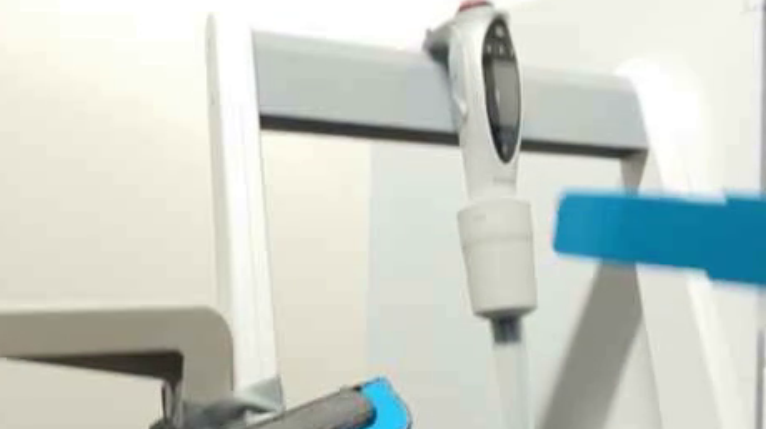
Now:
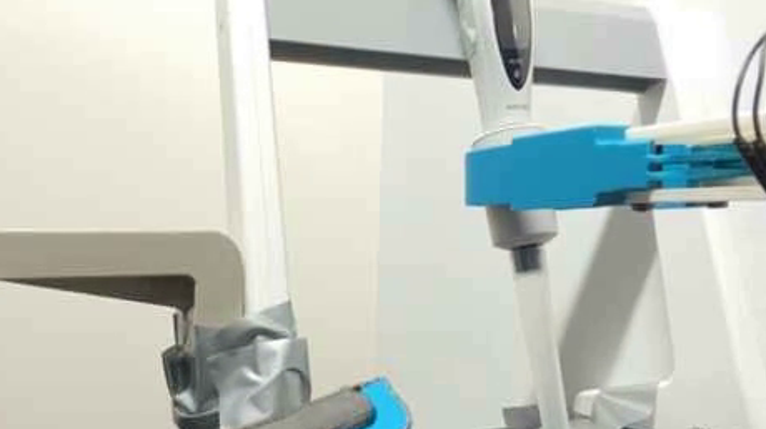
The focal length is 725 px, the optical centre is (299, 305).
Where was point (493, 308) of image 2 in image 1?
[482, 366]
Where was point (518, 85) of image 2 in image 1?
[506, 159]
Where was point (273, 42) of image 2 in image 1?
[264, 117]
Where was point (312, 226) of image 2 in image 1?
[301, 276]
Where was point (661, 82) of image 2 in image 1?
[644, 151]
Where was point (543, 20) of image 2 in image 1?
[530, 93]
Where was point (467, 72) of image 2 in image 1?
[456, 143]
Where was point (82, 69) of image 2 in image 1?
[74, 121]
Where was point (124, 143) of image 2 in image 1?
[114, 194]
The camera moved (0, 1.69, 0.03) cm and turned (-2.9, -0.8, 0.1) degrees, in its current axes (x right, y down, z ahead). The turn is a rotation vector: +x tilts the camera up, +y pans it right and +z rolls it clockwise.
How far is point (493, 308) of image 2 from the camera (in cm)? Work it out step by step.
Match in image 1: (482, 366)
Lens distortion: small
Without the rotation = (482, 366) rotated by (2.9, 0.8, -0.1) degrees = (492, 329)
Shift in y = 329 - 308 = 21 px
Pixels from centre = 329 - 305 = 24 px
Depth = (focal length * move down - pixels from centre * move ahead) / shift = (725 * 1.69 - 24 * 0.03) / 21 = (1225.25 - 0.72) / 21 = 1224.53 / 21 = 58.3 cm
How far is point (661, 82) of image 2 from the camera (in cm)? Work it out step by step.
Match in image 1: (644, 151)
Lens distortion: small
Without the rotation = (644, 151) rotated by (2.9, 0.8, -0.1) degrees = (661, 110)
Shift in y = 110 - 82 = 28 px
Pixels from centre = 110 - 305 = -195 px
Depth = (focal length * move down - pixels from centre * move ahead) / shift = (725 * 1.69 - (-195) * 0.03) / 28 = (1225.25 - (-5.85)) / 28 = 1231.1 / 28 = 44.0 cm
